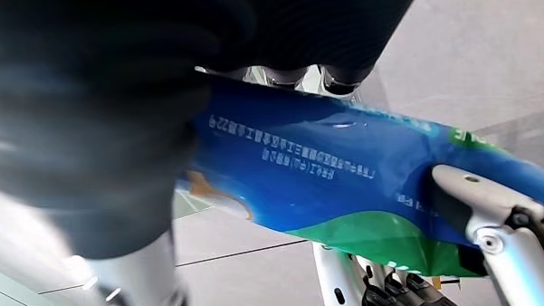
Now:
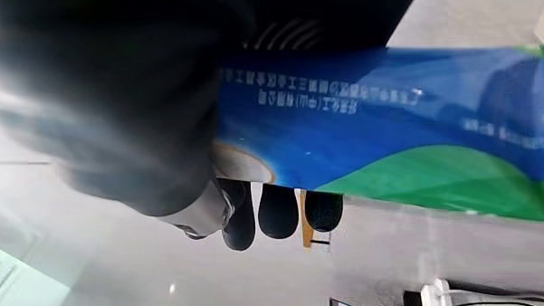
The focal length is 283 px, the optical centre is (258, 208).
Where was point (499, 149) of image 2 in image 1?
moved
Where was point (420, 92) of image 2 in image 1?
moved
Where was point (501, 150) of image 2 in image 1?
moved
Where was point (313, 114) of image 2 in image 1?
moved
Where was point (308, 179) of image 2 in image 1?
moved
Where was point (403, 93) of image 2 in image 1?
moved
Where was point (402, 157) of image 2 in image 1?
moved
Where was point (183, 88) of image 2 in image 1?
on the gripper
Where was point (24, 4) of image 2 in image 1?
on the gripper
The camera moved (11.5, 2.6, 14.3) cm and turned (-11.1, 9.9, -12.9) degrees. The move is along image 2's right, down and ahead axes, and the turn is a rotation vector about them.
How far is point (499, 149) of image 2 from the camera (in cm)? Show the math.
Same point in image 1: it moved, so can't triangulate
Depth: about 8.1 cm
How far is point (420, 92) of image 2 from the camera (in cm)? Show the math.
Same point in image 1: it moved, so can't triangulate
Depth: about 8.2 cm
